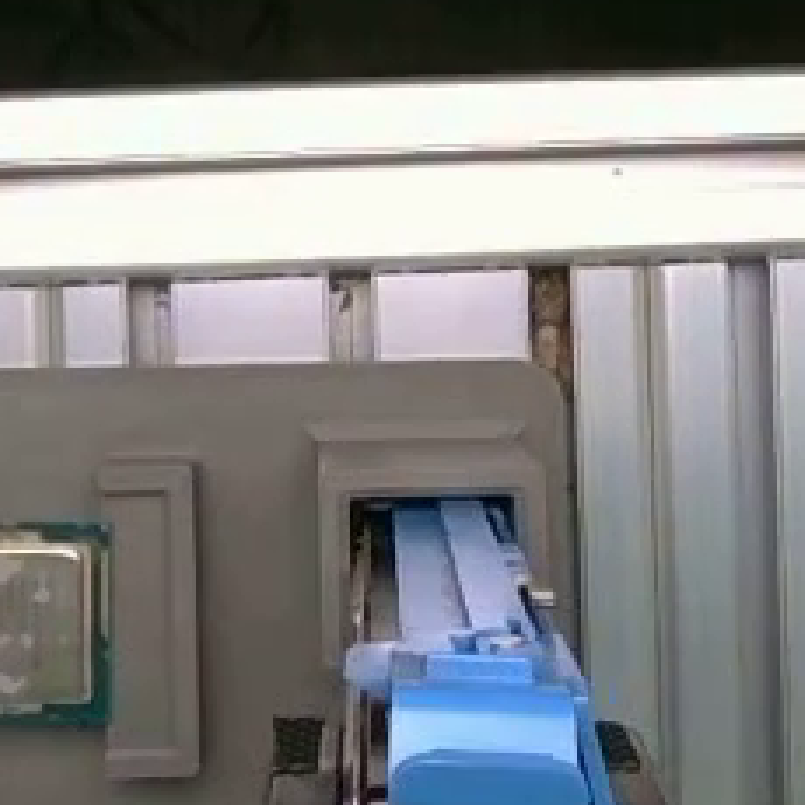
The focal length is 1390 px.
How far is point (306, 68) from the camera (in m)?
1.101
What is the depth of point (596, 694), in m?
0.277
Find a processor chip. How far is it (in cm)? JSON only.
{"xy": [8, 596], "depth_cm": 25.4}
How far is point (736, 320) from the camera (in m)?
0.279
